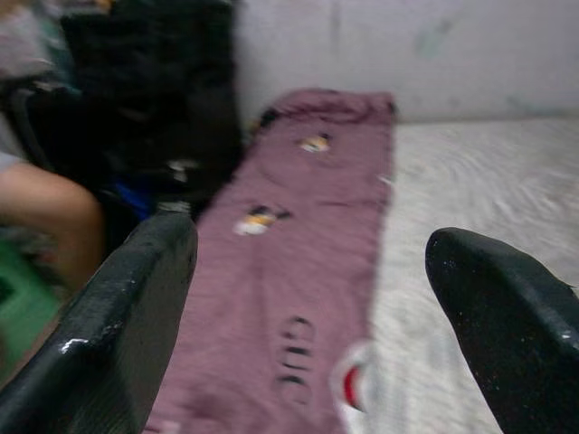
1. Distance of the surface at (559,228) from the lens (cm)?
Somewhere near 71.7 cm.
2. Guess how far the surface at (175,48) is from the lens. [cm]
97.8 cm or so.
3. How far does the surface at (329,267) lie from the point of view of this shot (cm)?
About 65.5 cm.
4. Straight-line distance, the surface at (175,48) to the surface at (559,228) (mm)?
Looks like 992 mm.
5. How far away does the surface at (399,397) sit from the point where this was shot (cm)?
Around 47.2 cm.
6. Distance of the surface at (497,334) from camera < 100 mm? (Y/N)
Y.
